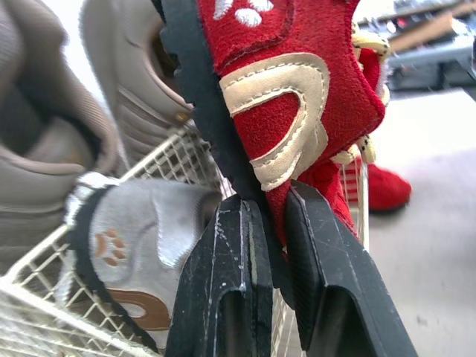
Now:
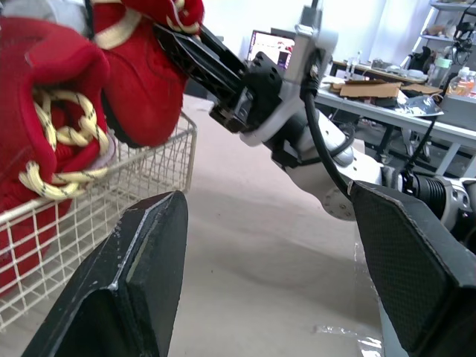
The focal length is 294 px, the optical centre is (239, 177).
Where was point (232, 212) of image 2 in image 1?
[409, 216]
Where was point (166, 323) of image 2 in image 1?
on the gripper
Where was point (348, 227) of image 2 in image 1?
out of view
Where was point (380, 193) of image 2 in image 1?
on the gripper
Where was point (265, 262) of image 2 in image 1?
out of view
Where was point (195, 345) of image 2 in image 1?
out of view
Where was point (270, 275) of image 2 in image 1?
out of view
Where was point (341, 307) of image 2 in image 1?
out of view
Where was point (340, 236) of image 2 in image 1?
out of view
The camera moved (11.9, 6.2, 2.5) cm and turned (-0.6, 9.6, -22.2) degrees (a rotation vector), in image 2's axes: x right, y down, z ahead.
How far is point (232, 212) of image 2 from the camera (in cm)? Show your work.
In image 1: (409, 216)
Lens distortion: small
With the camera's turn undone = (409, 216) rotated by (0.6, -9.6, 22.2) degrees = (325, 258)
Disparity in x = 325 - 232 = 93 px
Pixels from centre = 325 - 239 = 86 px
Depth = (focal length * move right - pixels from centre * move ahead) / disparity = (294 * 11.9 - 86 * 2.5) / 93 = (3498.6 - 215) / 93 = 3283.6 / 93 = 35.3 cm
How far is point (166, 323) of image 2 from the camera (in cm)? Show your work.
In image 1: it moves with the camera, so can't triangulate
Depth ~ 7.0 cm
